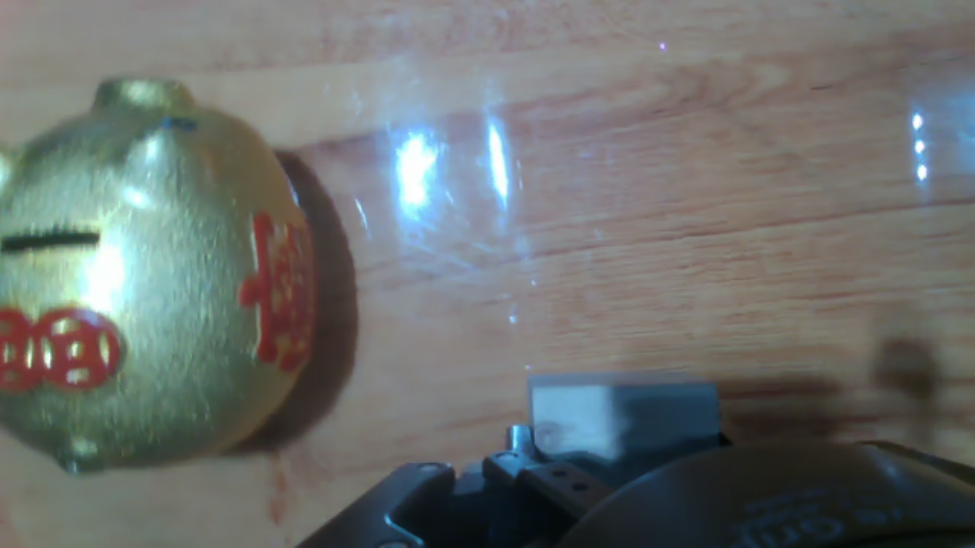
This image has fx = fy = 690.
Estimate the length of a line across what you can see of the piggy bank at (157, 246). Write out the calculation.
Physical size ≈ 15.2 cm
Opposite edges: (157, 79), (157, 463)
Size in pixels = 463 - 79 = 384 px
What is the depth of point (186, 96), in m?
0.29
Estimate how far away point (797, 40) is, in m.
0.33
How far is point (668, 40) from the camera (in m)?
0.33
